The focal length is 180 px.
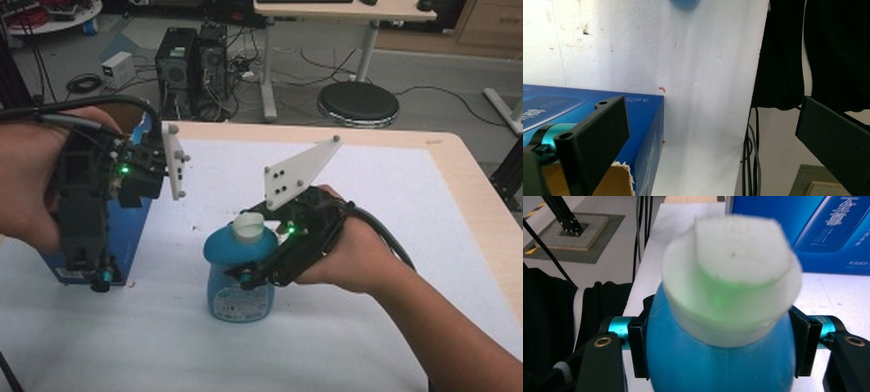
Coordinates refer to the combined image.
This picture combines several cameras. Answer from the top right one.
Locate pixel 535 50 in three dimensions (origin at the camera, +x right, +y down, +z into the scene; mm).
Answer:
(-236, -71, 259)

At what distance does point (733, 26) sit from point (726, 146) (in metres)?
0.199

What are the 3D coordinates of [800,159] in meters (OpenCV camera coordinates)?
(0.630, 0.373, 1.065)

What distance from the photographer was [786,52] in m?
0.338

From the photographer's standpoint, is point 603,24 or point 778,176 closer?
point 603,24

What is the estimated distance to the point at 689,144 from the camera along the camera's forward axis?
0.314 metres

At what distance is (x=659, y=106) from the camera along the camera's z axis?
0.821ft

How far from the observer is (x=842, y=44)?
27.4 cm

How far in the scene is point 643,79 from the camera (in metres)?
0.276

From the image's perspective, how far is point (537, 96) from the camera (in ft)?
0.757

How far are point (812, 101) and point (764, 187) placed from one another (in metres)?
1.249

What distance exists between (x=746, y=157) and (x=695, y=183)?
0.363ft

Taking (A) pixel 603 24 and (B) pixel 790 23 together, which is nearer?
(A) pixel 603 24

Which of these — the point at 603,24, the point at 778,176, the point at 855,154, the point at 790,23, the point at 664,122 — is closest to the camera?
the point at 855,154

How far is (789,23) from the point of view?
325mm

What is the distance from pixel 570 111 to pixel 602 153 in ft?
0.535

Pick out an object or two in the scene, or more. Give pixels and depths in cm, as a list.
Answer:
- box (564, 102): 21.8 cm

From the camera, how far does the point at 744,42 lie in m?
0.262
